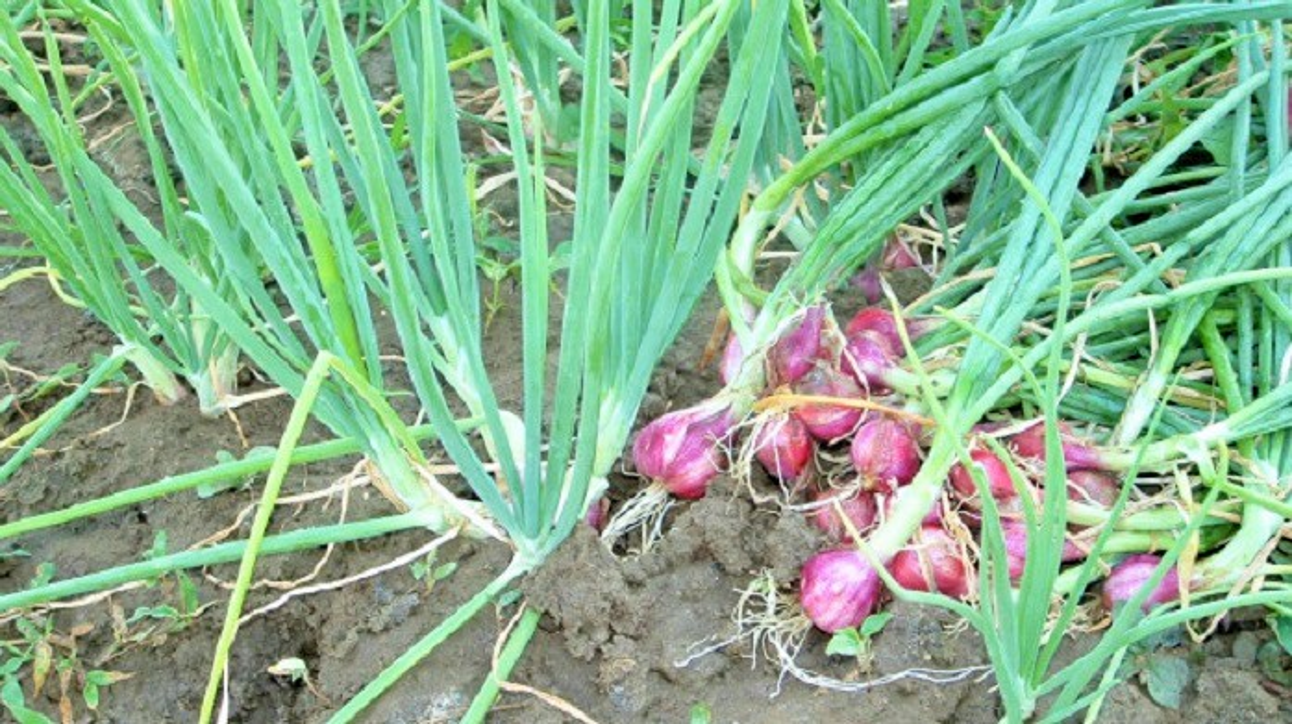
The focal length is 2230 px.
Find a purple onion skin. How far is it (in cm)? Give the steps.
Position in the image: (685, 449)
Edges: (646, 476), (730, 410)
Size in pixels = sqrt((730 - 646)**2 + (476 - 410)**2) = 107 px
Real size ~ 3.8 cm
Distance from the camera = focal length * real size / size in pixels = 2230 * 3.8 / 107 = 79.2 cm
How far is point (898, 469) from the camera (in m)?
0.78
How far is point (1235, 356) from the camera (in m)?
0.81
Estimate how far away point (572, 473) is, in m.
0.76
